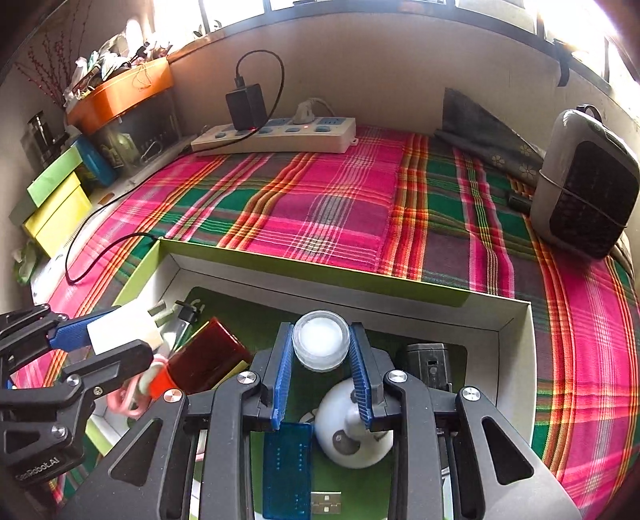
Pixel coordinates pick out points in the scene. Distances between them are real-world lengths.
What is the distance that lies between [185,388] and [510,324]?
171 millimetres

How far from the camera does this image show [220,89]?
0.347 m

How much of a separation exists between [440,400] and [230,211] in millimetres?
219

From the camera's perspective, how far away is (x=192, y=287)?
16.5 centimetres

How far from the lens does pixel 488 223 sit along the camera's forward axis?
180 millimetres

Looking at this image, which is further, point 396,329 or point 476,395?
point 396,329

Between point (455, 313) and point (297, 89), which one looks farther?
point (297, 89)

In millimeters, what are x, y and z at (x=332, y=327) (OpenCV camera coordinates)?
(7, 27, 113)

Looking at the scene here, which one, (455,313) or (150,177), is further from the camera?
(150,177)

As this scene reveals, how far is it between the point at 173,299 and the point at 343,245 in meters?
0.133

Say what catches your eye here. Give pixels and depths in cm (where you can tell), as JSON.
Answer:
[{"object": "white ball-shaped gadget", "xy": [352, 433], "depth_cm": 8.3}, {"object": "black block", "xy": [428, 367], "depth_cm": 9.6}, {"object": "grey heater", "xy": [587, 197]}, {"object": "plaid cloth", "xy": [321, 193], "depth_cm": 22.0}, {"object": "small round jar", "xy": [321, 339], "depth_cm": 11.0}, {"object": "blue USB stick", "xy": [287, 468], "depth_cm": 8.0}]

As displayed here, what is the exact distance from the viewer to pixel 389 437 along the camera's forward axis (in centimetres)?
8.0

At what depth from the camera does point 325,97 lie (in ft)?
1.038

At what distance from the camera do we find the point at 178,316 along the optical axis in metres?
0.139

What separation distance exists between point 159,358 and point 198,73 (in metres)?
0.502

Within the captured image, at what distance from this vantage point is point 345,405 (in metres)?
0.092

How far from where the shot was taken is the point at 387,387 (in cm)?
7.6

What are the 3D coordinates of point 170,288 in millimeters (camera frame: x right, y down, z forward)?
(-116, 16, 168)
